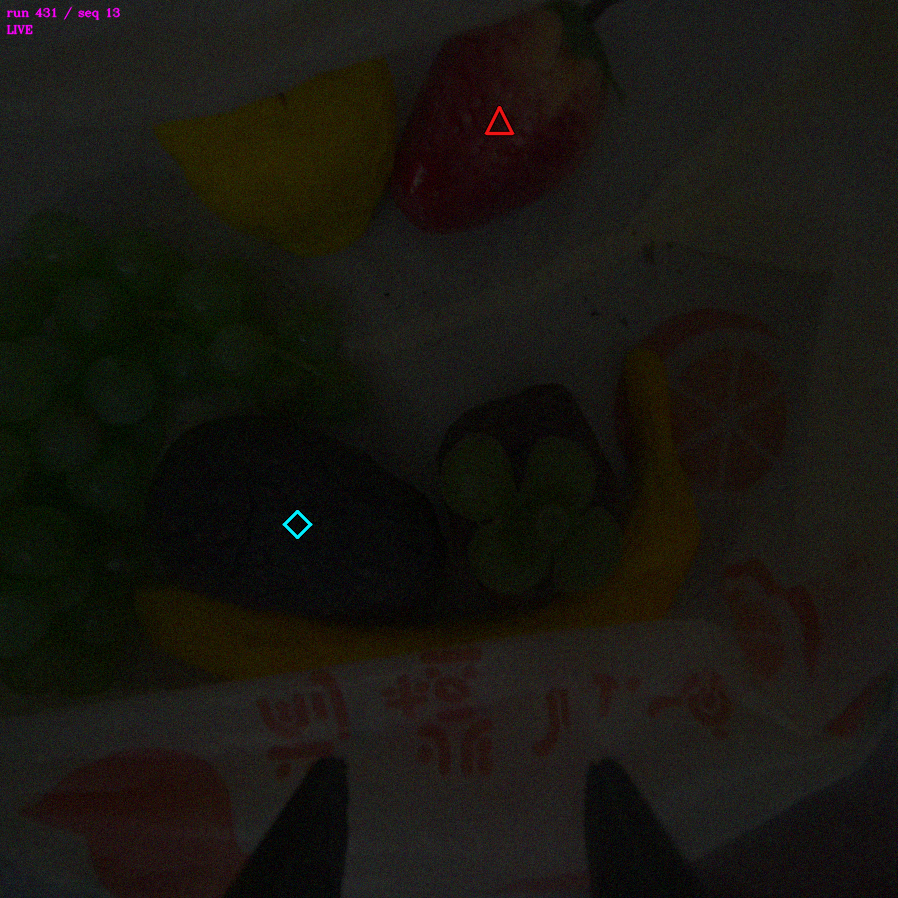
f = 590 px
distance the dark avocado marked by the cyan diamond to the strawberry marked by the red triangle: 12.0 cm
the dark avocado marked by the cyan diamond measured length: 8.3 cm
